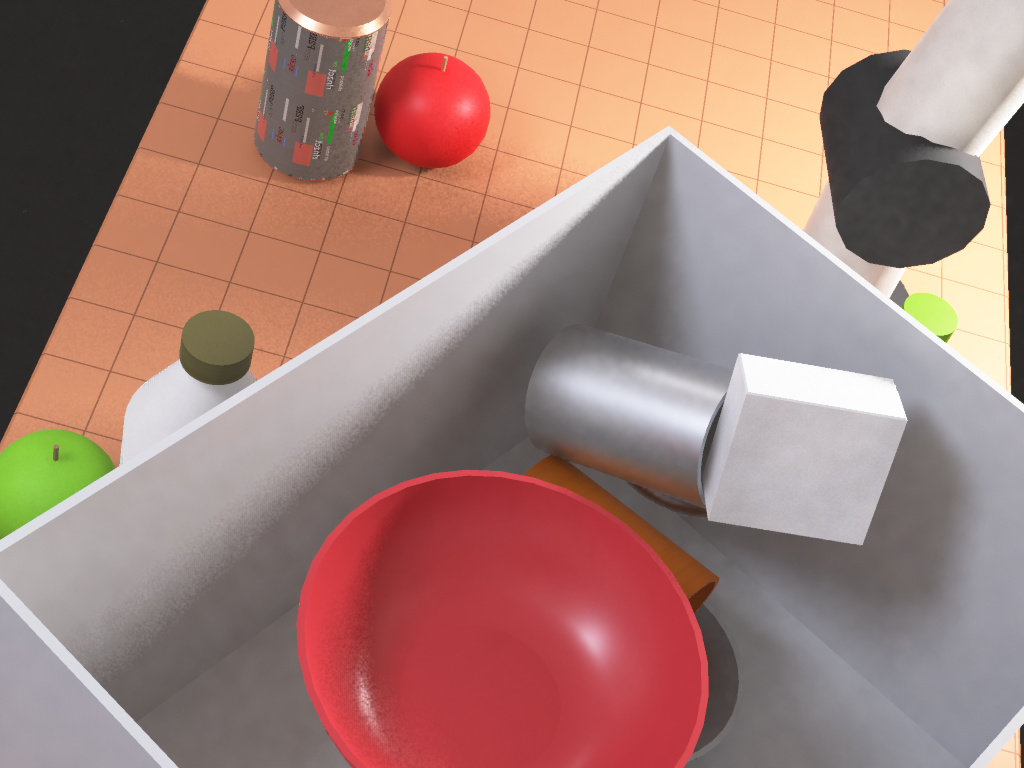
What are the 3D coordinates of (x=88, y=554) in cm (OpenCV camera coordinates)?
(-16.2, 6.5, 69.0)

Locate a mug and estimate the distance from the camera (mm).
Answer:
(628, 412), 830 mm

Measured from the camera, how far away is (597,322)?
0.96 metres

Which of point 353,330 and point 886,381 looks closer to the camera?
point 353,330

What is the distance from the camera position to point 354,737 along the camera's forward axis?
700mm

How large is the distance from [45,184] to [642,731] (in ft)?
5.51

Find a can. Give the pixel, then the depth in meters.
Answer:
[319,85], 1.035 meters

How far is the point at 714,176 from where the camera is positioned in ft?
2.80

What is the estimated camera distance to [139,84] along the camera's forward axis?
2.39 m

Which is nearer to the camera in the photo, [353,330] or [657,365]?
[353,330]

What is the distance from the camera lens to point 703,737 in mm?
887

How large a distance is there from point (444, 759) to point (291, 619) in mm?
199

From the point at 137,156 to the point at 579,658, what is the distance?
1.572ft

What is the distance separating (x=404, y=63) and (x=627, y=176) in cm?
28.7

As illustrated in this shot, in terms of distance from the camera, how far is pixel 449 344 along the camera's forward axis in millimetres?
826

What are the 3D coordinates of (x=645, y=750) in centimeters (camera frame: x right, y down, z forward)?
(5.3, 14.7, 72.1)

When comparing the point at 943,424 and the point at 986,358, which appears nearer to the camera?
the point at 943,424

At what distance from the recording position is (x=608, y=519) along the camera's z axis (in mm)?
759

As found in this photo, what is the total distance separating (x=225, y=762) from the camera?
0.84 meters
